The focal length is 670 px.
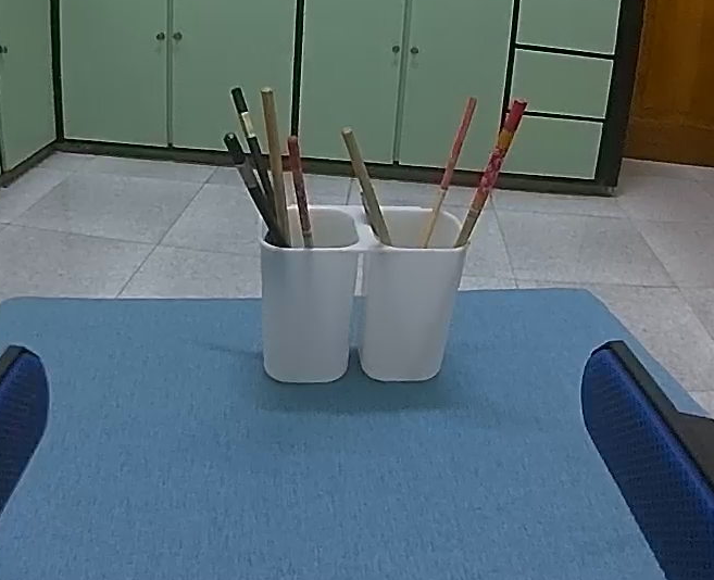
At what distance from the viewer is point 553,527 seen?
404mm

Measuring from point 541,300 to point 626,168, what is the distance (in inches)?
88.74

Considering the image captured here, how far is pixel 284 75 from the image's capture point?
2197mm

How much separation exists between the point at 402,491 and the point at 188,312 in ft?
0.879

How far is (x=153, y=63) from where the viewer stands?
2.198 m

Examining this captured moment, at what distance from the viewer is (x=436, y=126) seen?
2.248 m

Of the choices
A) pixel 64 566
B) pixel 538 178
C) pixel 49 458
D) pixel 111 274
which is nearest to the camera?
pixel 64 566

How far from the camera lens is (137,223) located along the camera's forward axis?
1901mm

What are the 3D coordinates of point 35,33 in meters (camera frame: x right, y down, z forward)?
(-1.137, -0.869, 2.018)

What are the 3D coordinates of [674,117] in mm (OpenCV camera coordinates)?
(1442, -711, 2685)

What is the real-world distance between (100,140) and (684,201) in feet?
7.430

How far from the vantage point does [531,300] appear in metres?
0.656

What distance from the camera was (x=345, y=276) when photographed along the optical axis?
47.0 cm

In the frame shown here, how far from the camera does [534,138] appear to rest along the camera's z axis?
2.239 m

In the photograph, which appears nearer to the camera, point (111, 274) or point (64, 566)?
point (64, 566)

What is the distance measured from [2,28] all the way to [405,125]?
141.0 centimetres

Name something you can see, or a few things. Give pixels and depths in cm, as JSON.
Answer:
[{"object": "blue mat", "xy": [315, 560], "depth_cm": 37.3}, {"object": "grey speckled tile floor", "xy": [120, 213], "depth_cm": 193.9}]

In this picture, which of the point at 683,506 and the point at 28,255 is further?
the point at 28,255
